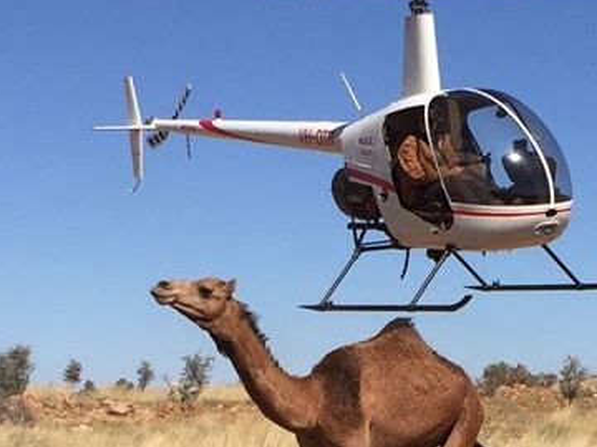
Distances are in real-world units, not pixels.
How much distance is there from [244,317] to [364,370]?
37.0 inches

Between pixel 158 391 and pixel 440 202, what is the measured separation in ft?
118

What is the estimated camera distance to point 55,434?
21.9 metres

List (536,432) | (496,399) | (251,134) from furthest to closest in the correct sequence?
(496,399), (536,432), (251,134)

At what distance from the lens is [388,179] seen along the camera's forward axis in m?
10.7

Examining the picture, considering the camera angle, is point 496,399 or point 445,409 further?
point 496,399

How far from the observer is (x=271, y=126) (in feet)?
44.2

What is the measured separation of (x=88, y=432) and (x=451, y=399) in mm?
16182

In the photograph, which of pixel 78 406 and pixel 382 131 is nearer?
pixel 382 131

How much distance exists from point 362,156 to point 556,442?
9.41 metres

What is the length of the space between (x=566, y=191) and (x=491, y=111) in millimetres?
1035

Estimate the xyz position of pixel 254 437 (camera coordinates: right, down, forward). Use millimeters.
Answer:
(-636, 3123, 16052)

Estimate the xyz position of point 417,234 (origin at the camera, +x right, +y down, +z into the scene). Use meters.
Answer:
(1.14, 0.10, 10.58)

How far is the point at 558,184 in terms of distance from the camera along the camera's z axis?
10075 mm

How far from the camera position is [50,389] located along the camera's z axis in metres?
39.6

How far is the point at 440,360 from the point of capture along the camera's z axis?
840cm

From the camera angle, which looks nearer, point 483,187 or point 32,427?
point 483,187

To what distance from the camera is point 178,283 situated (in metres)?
7.23

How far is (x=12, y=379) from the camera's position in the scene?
35842 mm

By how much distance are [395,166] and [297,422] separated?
3614 millimetres

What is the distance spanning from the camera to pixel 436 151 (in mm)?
10150

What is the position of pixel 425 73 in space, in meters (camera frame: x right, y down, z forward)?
(1.24, -1.47, 10.79)

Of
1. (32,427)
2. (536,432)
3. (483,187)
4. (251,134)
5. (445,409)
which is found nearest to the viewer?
(445,409)
